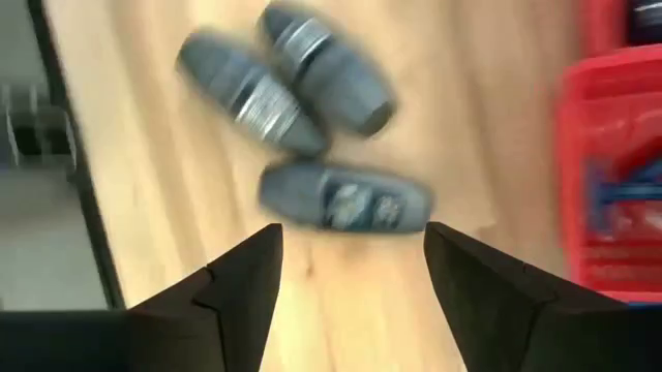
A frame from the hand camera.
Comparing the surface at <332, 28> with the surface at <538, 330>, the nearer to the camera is the surface at <538, 330>.
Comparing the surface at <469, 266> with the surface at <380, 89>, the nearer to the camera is the surface at <469, 266>.
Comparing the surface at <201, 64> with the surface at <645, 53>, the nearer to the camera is the surface at <645, 53>.
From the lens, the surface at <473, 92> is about 8.4 inches away.
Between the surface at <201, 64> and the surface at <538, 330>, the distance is 8.6 inches.
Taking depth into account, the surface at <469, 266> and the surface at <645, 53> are 5.0 inches apart.
